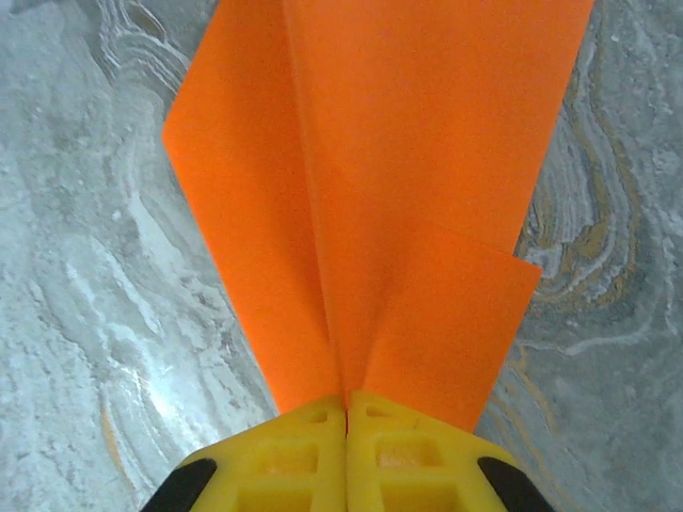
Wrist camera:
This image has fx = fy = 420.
The spot at x=466, y=248 is how far from the camera? Use centimetres. Digits only.
10.1
distance camera the spot at x=63, y=495
Use centimetres. Digits only.
10.7
Give the depth of the spot at x=473, y=379 relative to the camera. Use centimetres. Digits only.
9.8
The spot at x=466, y=248 from the spot at x=652, y=232, distance? Use centimetres. Digits only.
4.5
depth from camera for the spot at x=438, y=21
Use centimetres. Digits only.
10.8
